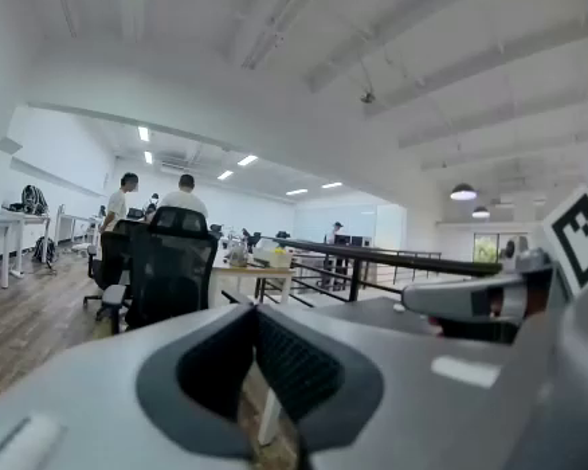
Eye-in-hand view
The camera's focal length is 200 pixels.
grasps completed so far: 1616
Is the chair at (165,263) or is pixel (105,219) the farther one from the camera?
pixel (105,219)
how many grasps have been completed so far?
1616 grasps have been completed so far.
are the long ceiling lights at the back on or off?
switched on
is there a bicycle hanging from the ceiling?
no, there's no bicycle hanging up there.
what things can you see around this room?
there are office chairs, desks, a dark railing, ceiling lights, a few people and a gripper up close.
